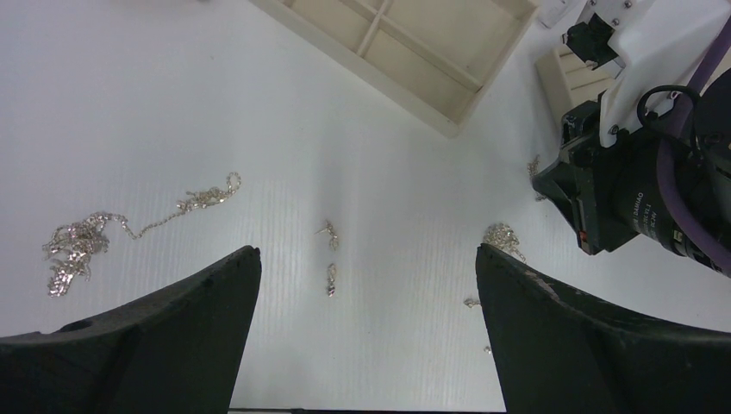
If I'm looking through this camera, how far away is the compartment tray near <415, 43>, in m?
0.317 m
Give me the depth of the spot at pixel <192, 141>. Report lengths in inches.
12.2 in
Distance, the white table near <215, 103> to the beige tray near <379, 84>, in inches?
5.5 in
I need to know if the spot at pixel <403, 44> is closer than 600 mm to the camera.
yes
